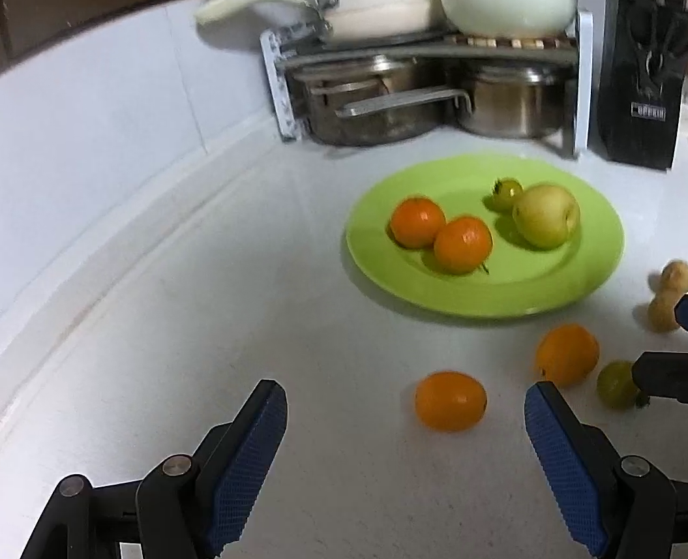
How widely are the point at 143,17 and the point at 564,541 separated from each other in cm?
55.5

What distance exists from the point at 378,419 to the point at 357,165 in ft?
1.079

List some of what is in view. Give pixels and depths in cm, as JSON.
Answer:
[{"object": "orange", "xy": [450, 400], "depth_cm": 18.1}, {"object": "yellow pear", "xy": [546, 216], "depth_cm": 25.3}, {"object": "pot rack", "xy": [430, 68], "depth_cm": 44.8}, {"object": "black knife block", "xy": [645, 81], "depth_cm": 29.8}, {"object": "green plate", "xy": [580, 270], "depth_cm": 23.9}, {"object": "small green fruit", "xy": [505, 192], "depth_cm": 30.9}]

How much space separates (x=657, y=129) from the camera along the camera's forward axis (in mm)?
318

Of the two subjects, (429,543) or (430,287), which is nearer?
(429,543)

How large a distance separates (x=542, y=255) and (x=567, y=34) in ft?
0.993

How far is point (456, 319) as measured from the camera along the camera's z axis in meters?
0.252

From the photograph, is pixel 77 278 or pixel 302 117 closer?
pixel 77 278

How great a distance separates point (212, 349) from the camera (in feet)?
0.911

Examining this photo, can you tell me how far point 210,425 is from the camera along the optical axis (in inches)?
8.97

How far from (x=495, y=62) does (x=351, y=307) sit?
0.346 metres

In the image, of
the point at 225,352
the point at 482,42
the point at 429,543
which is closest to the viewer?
the point at 429,543

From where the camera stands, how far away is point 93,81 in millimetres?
311

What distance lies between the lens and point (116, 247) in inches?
14.63

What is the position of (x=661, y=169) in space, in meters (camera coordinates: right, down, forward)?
(0.360, -0.130, 0.343)

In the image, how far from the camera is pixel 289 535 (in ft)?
0.551

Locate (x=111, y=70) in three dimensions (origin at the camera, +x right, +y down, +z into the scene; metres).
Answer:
(-0.250, -0.211, 0.323)

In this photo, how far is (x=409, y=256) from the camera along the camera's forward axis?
298 mm
